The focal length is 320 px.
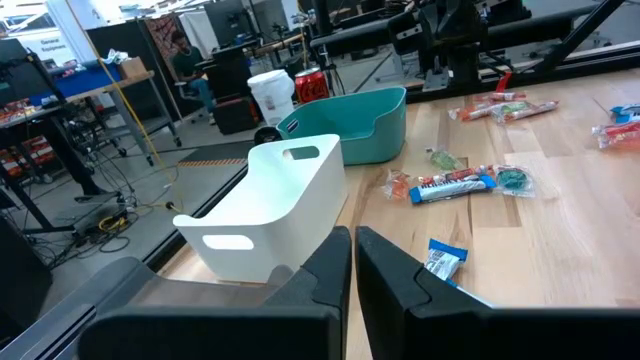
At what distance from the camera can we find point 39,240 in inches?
109.62

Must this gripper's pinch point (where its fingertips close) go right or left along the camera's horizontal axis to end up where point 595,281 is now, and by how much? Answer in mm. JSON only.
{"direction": "right", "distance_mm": 190}

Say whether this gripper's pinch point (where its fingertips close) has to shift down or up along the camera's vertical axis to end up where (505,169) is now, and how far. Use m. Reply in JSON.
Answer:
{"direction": "up", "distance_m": 0.035}

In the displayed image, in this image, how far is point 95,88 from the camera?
3.458m

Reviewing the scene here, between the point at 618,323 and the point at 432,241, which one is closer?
the point at 618,323

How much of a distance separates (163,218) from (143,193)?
0.805 m

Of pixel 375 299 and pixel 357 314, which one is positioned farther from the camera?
pixel 357 314

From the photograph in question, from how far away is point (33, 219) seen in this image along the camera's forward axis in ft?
9.402

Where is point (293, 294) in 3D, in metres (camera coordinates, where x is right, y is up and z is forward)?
(-0.006, -0.021, 0.062)

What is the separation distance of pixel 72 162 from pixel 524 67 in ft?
12.448

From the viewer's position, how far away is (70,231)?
109.12 inches

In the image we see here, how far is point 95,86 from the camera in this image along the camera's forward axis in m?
3.467

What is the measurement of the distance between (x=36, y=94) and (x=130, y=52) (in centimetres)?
214.8

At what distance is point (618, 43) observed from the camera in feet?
2.085

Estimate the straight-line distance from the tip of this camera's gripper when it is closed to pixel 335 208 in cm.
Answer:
28.1

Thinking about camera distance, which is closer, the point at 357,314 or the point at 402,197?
the point at 357,314

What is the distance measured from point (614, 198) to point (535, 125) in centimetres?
19.6

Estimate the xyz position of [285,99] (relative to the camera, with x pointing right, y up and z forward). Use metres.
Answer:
(-0.430, 0.962, 3.740)

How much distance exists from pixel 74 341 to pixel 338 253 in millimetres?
285

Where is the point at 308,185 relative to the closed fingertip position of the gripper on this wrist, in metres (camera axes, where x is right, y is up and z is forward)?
(-0.024, 0.017, 0.208)

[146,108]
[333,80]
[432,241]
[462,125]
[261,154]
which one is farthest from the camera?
[146,108]

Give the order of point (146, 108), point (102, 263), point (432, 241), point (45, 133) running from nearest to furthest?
point (432, 241) < point (102, 263) < point (45, 133) < point (146, 108)

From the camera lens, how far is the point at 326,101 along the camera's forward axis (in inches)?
24.07

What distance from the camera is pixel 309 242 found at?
0.320m

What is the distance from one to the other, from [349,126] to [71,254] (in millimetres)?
2828

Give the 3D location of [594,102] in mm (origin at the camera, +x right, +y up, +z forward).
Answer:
(405, 120, 478)

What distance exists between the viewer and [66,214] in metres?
3.004
